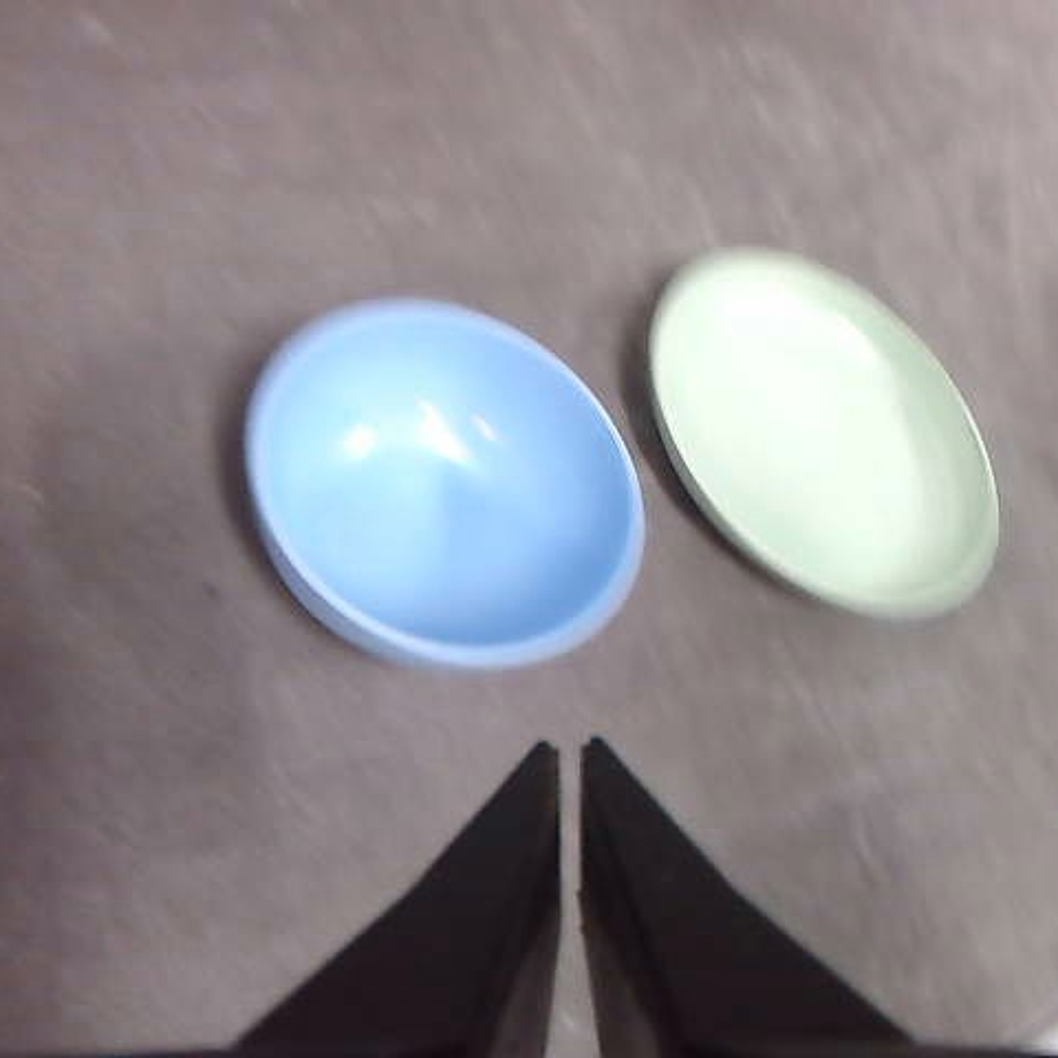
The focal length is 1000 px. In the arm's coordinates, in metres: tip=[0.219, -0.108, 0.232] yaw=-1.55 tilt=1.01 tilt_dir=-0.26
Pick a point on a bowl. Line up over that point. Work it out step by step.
Bowl: at (444, 483)
Going straight down, the gripper lands at: (278, 1024)
Error right in the image ≈ 0.029 m
Error up in the image ≈ 0.185 m
Image right, in the arm's axes = (cos(yaw), sin(yaw)) = (cos(-1.55), sin(-1.55)) = (0.021, -1.000)
Image up, in the arm's axes = (-sin(yaw), cos(yaw)) = (1.000, 0.021)
Move = error right × image right + error up × image up = 0.029 × (0.021, -1.000) + 0.185 × (1.000, 0.021) = (0.186, -0.025) m
Goal = tip + move = (0.219, -0.108) + (0.186, -0.025) = (0.405, -0.133) m
Length of the move = √(0.186² + (-0.025)²) = 0.188 m
Already lined up (within 0.02 m)? 0.188 ≥ 0.02, so no
